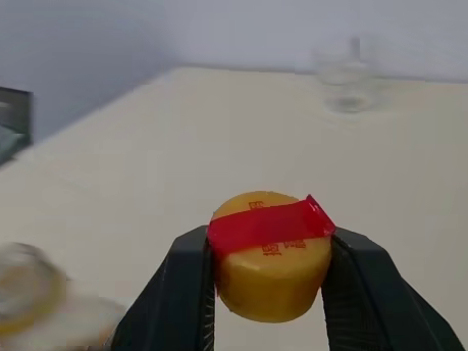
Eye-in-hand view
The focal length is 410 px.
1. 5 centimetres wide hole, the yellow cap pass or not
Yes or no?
yes
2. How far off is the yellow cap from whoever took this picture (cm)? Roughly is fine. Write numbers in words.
eight centimetres
